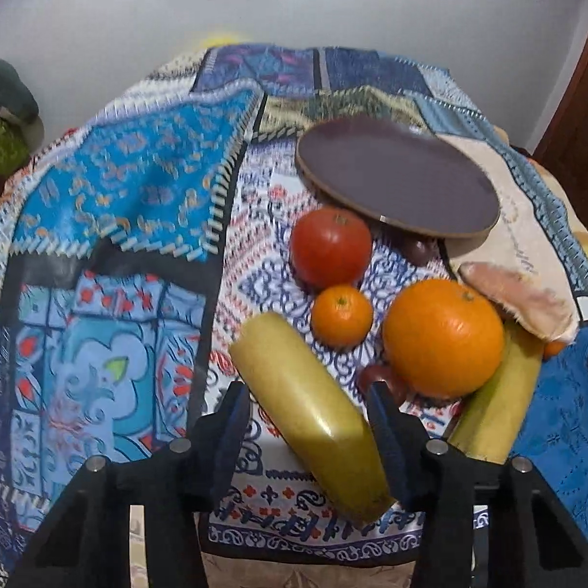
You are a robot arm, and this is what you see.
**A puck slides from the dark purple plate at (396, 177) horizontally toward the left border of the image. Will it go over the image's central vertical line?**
Yes.

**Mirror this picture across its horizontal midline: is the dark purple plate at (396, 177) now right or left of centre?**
Right.

